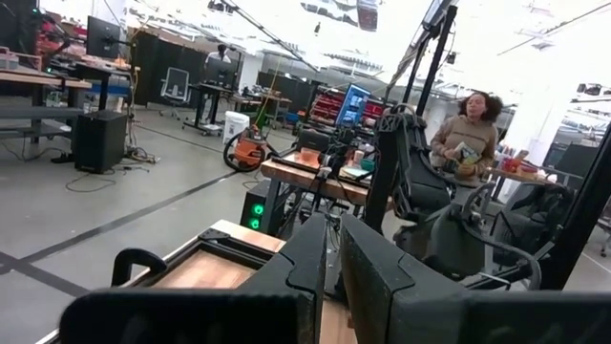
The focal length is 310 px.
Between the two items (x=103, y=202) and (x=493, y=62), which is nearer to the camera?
(x=103, y=202)

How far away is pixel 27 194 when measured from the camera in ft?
7.946

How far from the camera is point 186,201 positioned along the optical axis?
9.965 ft

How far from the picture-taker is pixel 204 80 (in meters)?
5.560

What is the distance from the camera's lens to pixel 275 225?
2311 mm

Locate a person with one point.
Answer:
(470, 134)

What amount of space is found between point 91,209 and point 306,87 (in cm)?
388.8

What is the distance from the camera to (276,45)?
17.900 feet

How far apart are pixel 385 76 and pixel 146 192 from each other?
4124mm

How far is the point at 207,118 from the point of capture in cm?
600.9

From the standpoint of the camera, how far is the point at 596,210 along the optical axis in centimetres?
55.7

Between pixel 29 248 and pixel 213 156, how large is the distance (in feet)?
9.973

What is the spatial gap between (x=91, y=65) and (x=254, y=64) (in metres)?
2.678

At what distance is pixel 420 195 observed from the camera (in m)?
0.449

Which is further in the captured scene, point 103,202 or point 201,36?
point 201,36

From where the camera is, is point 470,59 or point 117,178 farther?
point 470,59

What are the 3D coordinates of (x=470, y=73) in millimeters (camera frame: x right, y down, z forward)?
(2588, -1610, 4879)

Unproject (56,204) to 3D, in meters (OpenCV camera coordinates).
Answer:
(-1.966, 0.240, 2.396)
